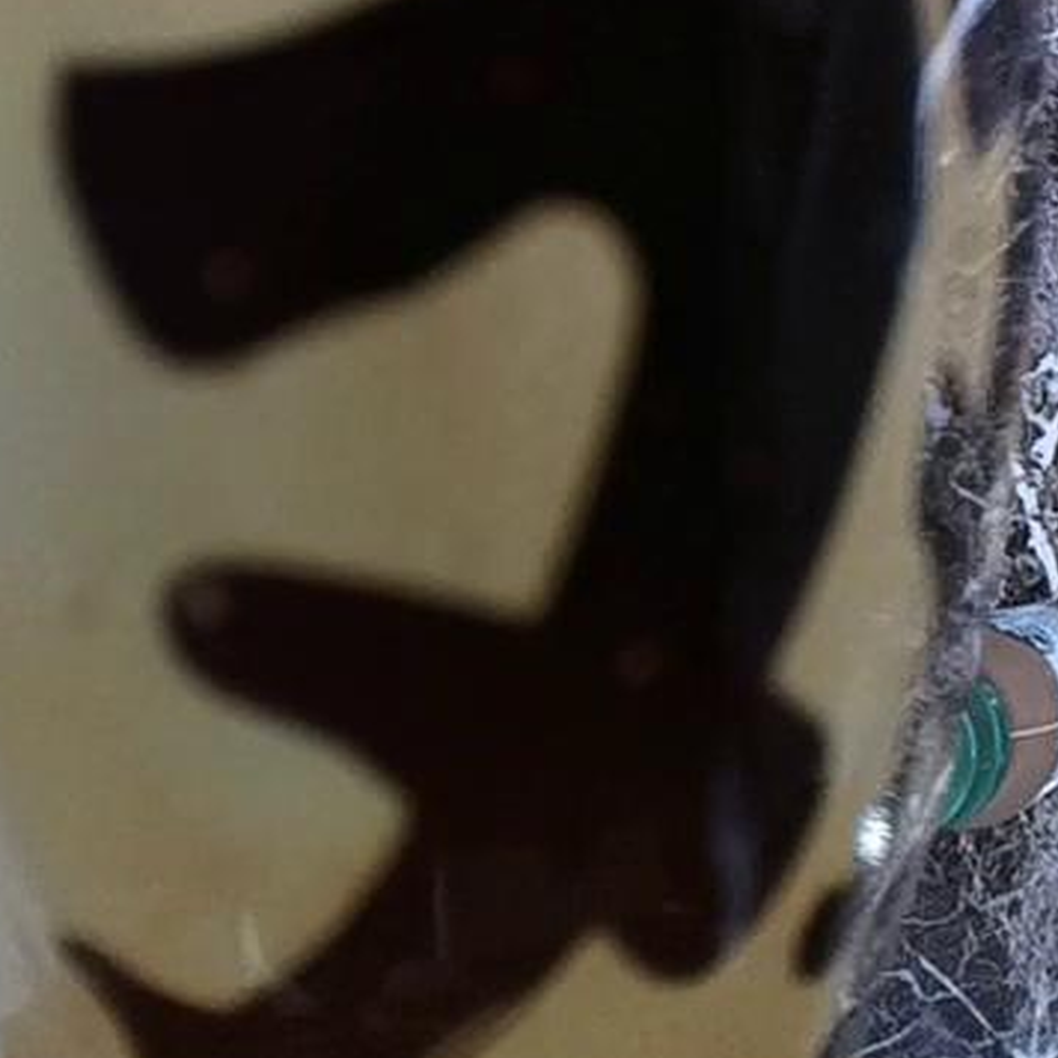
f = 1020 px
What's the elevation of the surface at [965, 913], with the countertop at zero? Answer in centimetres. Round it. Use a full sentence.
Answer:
Measured up from the countertop, the surface at [965, 913] is at 0 centimetres.
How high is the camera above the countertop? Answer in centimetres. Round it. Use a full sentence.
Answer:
The lens's height over the countertop is 37 centimetres.
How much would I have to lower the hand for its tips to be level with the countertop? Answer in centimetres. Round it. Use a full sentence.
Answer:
The fingertips are 30 centimetres off the countertop.
